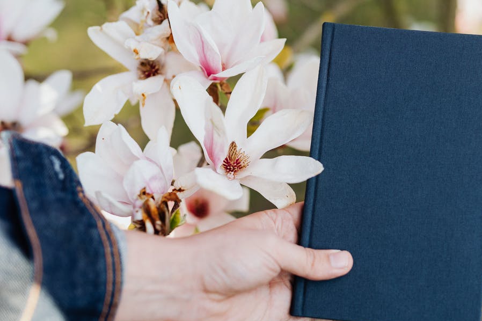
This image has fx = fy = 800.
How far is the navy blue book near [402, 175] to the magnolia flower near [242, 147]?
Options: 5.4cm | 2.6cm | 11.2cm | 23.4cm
11.2cm
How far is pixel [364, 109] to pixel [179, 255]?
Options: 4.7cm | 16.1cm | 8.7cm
16.1cm
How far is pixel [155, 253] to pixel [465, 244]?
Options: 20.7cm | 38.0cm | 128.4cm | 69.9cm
20.7cm
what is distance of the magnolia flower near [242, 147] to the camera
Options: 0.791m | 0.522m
0.522m
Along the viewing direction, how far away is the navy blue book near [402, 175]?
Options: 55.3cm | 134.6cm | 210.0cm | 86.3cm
55.3cm
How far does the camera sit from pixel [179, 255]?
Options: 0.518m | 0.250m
0.518m
